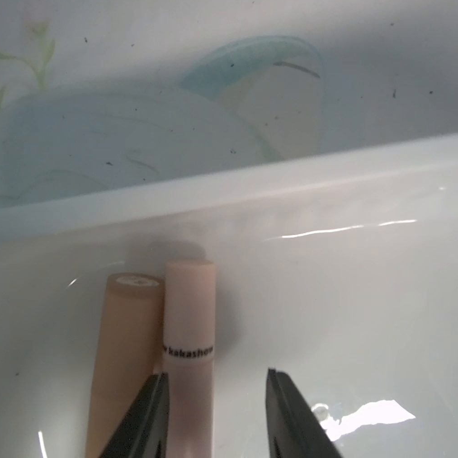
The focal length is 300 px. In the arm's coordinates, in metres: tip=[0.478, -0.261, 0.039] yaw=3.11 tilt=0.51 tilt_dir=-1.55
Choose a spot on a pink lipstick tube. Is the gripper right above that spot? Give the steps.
Pink lipstick tube: pixel (190, 318)
Where the gripper would land: (218, 362)
Error right in the picture ≈ -0.009 m
Error up in the picture ≈ 0.015 m
Picture right, in the arm's axes = (cos(yaw), sin(yaw)) = (cos(3.11), sin(3.11)) = (-1.000, 0.032)
Picture up, in the arm's axes = (-sin(yaw), cos(yaw)) = (-0.032, -1.000)
Move = error right × picture right + error up × picture up = -0.009 × (-1.000, 0.032) + 0.015 × (-0.032, -1.000) = (0.009, -0.015) m
Target = tip + move = (0.478, -0.261) + (0.009, -0.015) = (0.487, -0.276) m
Distance to move = √(0.009² + (-0.015)²) = 0.017 m
Lined up (within 0.02 m)? 0.017 < 0.02, so yes
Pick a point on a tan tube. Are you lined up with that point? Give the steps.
Tan tube: pixel (128, 339)
Where the gripper would land: (218, 362)
Error right in the picture ≈ -0.030 m
Error up in the picture ≈ 0.008 m
Picture right, in the arm's axes = (cos(yaw), sin(yaw)) = (cos(3.11), sin(3.11)) = (-1.000, 0.032)
Picture up, in the arm's axes = (-sin(yaw), cos(yaw)) = (-0.032, -1.000)
Move = error right × picture right + error up × picture up = -0.030 × (-1.000, 0.032) + 0.008 × (-0.032, -1.000) = (0.030, -0.009) m
Target = tip + move = (0.478, -0.261) + (0.030, -0.009) = (0.508, -0.270) m
Distance to move = √(0.030² + (-0.009)²) = 0.031 m
Lined up (within 0.02 m)? 0.031 ≥ 0.02, so no
